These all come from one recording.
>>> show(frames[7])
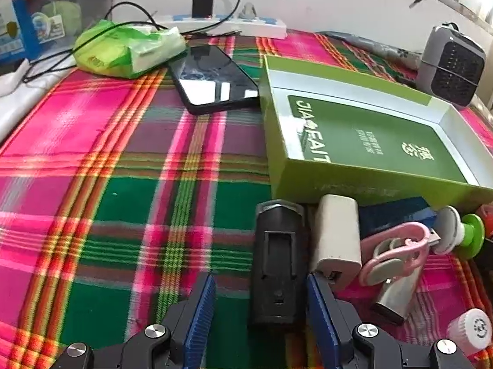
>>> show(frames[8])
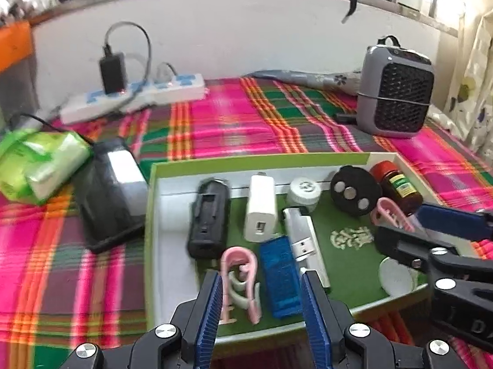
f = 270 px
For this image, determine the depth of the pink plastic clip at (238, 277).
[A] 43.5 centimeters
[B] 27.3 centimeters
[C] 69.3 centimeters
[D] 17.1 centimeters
D
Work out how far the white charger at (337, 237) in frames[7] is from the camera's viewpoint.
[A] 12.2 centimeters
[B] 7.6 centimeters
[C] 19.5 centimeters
A
